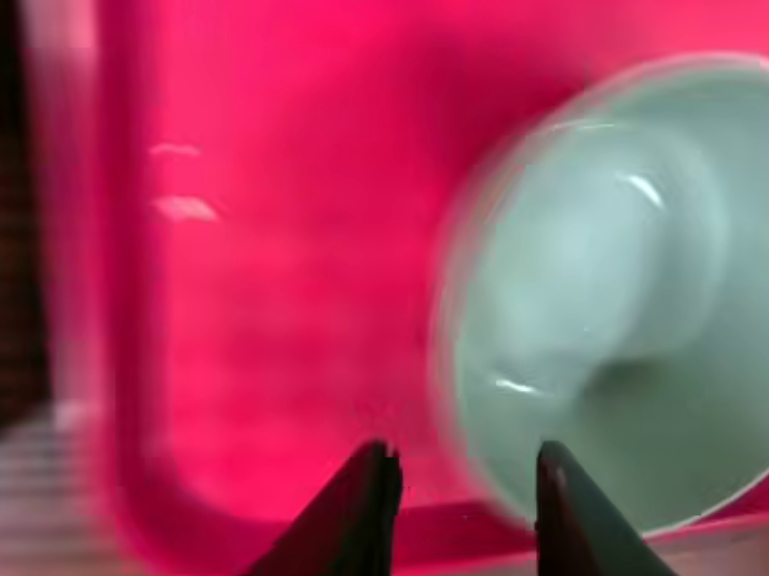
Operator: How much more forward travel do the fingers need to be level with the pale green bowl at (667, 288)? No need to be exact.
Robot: That'd be 9 centimetres.
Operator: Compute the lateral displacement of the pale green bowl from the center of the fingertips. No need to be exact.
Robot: About 6 centimetres right.
